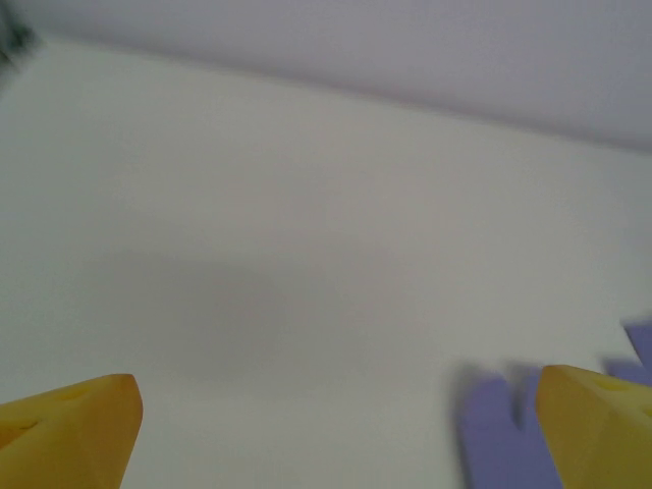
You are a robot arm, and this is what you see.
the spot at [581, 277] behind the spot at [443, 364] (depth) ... 85 millimeters
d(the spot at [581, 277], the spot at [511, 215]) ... 86 millimeters
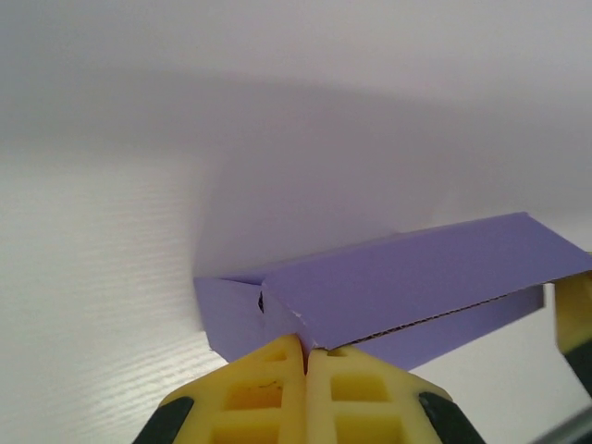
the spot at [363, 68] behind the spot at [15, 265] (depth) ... 78 millimeters
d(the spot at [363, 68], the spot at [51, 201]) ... 204 millimeters
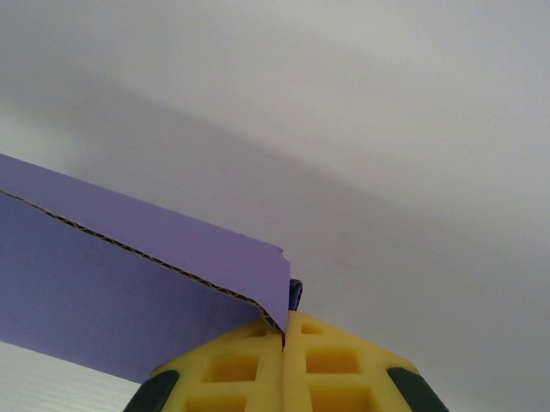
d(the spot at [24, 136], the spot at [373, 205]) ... 230 millimeters
